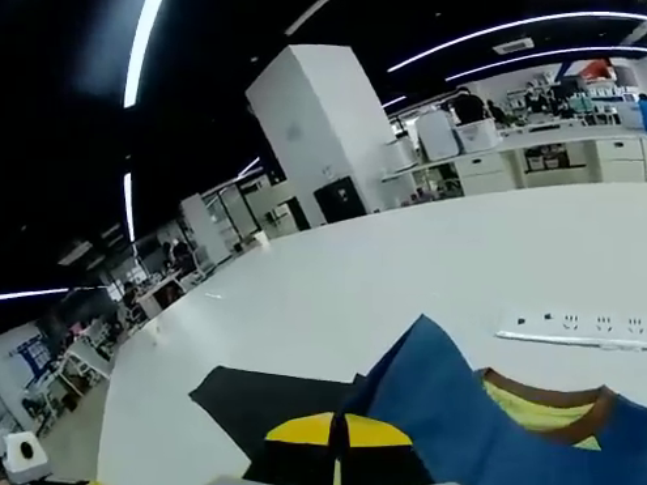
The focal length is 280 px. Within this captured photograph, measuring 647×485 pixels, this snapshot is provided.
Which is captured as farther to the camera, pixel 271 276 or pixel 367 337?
pixel 271 276

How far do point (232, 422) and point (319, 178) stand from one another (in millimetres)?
2745

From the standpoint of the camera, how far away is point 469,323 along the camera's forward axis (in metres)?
0.284

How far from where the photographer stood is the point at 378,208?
8.693 ft

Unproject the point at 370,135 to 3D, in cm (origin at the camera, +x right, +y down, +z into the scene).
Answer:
(48.0, -114.5, 273.6)

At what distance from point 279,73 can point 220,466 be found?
124.96 inches

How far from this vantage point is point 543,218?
431 mm

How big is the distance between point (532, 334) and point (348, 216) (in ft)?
7.850

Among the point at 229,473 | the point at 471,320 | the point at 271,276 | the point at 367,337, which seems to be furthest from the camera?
the point at 271,276

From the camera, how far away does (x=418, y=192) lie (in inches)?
107.61

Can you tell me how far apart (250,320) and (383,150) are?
7.183 ft

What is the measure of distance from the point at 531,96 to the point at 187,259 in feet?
23.378

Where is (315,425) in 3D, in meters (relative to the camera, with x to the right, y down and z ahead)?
(-0.003, 0.065, 0.083)

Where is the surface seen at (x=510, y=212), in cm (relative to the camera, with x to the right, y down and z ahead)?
(42.6, -8.5, 53.0)

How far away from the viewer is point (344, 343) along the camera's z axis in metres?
0.365

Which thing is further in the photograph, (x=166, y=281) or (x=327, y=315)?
(x=166, y=281)

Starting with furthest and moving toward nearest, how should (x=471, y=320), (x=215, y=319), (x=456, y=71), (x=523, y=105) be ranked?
1. (x=456, y=71)
2. (x=523, y=105)
3. (x=215, y=319)
4. (x=471, y=320)

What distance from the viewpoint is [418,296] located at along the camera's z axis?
0.396 meters

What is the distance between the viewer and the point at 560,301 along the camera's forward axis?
0.231 metres

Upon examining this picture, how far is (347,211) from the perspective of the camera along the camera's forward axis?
2.577 meters

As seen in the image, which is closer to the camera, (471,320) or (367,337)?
(471,320)

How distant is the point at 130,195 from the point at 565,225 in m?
5.462

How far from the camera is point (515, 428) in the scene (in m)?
0.132
